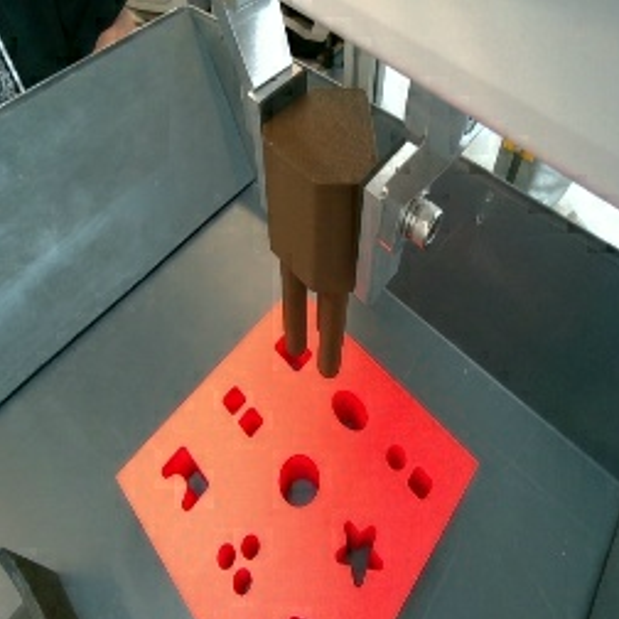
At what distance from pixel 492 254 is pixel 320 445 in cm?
20.6

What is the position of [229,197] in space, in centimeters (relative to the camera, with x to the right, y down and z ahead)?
(-11.8, -12.4, 56.4)

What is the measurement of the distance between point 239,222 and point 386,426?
31.2cm

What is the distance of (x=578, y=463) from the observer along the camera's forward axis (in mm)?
384

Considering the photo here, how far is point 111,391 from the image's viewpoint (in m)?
0.429

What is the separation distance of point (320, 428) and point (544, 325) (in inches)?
8.60

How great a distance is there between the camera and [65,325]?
45.4 cm

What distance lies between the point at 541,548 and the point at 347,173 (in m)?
0.365

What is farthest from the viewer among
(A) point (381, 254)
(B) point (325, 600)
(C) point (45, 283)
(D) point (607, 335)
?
(C) point (45, 283)

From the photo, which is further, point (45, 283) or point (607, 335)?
point (45, 283)

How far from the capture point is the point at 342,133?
124 mm

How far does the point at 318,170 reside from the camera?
0.115 m

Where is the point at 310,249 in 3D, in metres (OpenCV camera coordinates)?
(0.000, -0.015, 0.129)

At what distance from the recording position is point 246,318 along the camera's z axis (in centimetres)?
47.1

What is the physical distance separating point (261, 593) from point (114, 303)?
1.083ft

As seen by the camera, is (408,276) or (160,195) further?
(160,195)

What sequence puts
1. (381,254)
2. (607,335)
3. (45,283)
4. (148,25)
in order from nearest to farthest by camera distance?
(381,254), (607,335), (45,283), (148,25)

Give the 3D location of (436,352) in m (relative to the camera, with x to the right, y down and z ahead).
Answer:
(0.146, 0.037, 0.445)

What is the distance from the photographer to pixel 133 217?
49.7 centimetres

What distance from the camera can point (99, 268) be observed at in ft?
1.555

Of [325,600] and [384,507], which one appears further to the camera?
[384,507]

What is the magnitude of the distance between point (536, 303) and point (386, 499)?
190 millimetres

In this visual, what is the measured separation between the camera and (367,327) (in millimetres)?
462
